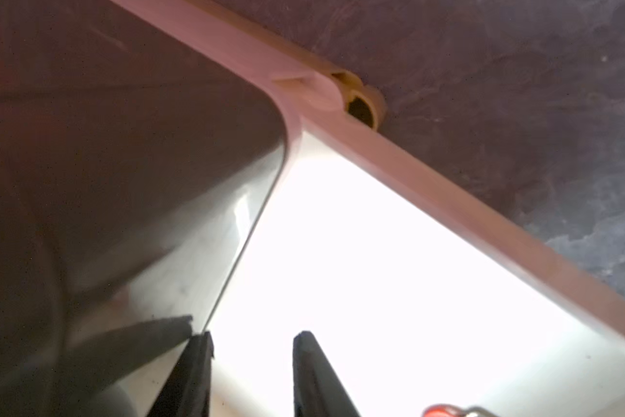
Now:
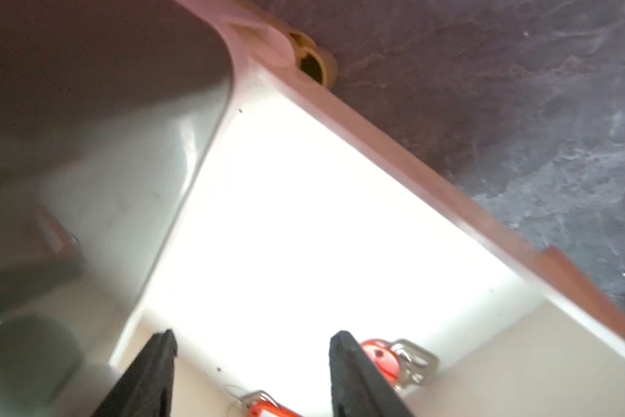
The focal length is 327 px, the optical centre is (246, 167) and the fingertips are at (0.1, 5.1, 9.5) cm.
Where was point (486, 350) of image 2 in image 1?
out of view
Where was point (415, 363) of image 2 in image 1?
out of view
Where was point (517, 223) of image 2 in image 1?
[610, 269]
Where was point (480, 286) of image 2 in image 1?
[571, 350]
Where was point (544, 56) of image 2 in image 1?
out of view
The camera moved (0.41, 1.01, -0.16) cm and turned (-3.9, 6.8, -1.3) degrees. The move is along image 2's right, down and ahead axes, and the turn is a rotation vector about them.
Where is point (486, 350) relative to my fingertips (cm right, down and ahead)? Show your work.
In image 1: out of view, so can't triangulate
Estimated depth: about 15.1 cm
Right of the camera: about 11.1 cm
Down from the camera: about 7.9 cm
Offset = (right, down, depth) - fingertips = (11.1, 7.9, 15.1) - (0.1, 5.1, 9.5) = (11.0, 2.8, 5.6) cm
Between the fingers? no
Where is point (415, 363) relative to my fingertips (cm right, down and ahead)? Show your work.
In image 1: out of view, so can't triangulate
Estimated depth: about 16.8 cm
Right of the camera: about 8.7 cm
Down from the camera: about 9.4 cm
Offset = (right, down, depth) - fingertips = (8.7, 9.4, 16.8) - (0.1, 5.1, 9.5) = (8.6, 4.3, 7.3) cm
Between the fingers? no
